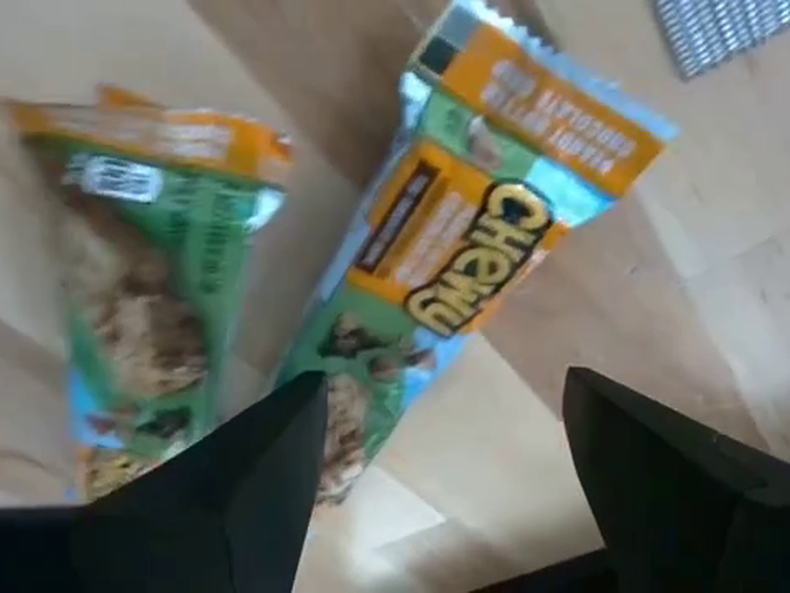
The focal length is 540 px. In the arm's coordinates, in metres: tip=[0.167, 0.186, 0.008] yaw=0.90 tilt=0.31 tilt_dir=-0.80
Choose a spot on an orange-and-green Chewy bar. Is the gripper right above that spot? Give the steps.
Orange-and-green Chewy bar: at (478, 264)
Where the gripper would land: (443, 368)
Gap right in the image ≈ 0.005 m
Gap up in the image ≈ 0.026 m
Image right, in the arm's axes = (cos(yaw), sin(yaw)) = (cos(0.90), sin(0.90)) = (0.622, 0.783)
Image up, in the arm's axes = (-sin(yaw), cos(yaw)) = (-0.783, 0.622)
Move = gap right · image right + gap up · image up = 0.005 · (0.622, 0.783) + 0.026 · (-0.783, 0.622) = (-0.017, 0.020) m
Target = tip + move = (0.167, 0.186) + (-0.017, 0.020) = (0.150, 0.206) m
Distance to move = √((-0.017)² + 0.020²) = 0.026 m
Lined up (within 0.02 m)? 0.026 ≥ 0.02, so no
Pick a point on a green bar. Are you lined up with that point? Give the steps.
Green bar: at (140, 313)
Where the gripper would land: (443, 368)
Gap right in the image ≈ -0.062 m
Gap up in the image ≈ 0.012 m
Image right, in the arm's axes = (cos(yaw), sin(yaw)) = (cos(0.90), sin(0.90)) = (0.622, 0.783)
Image up, in the arm's axes = (-sin(yaw), cos(yaw)) = (-0.783, 0.622)
Move = gap right · image right + gap up · image up = -0.062 · (0.622, 0.783) + 0.012 · (-0.783, 0.622) = (-0.048, -0.041) m
Target = tip + move = (0.167, 0.186) + (-0.048, -0.041) = (0.119, 0.145) m
Distance to move = √((-0.048)² + (-0.041)²) = 0.063 m
Lined up (within 0.02 m)? 0.063 ≥ 0.02, so no
